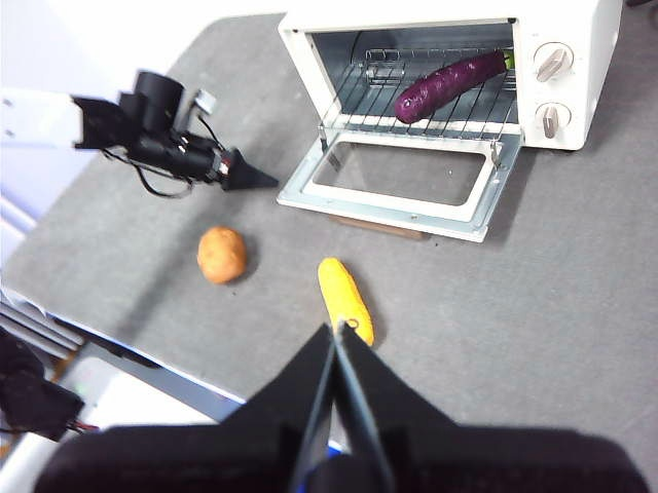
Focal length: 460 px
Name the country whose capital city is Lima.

Peru

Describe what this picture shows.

A white toaster oven with its door open and a purple eggplant on its rack stands on a gray surface, with a yellow elongated item and a round orange-brown item in front of it and a black and white robot arm at the left.

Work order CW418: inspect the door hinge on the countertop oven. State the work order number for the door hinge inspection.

The work order number is CW418.

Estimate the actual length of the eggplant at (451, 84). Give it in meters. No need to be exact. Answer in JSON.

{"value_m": 0.16}

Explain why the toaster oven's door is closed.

It isn't closed; the door is open.

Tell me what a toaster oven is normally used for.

It is used for toasting, baking or reheating food.

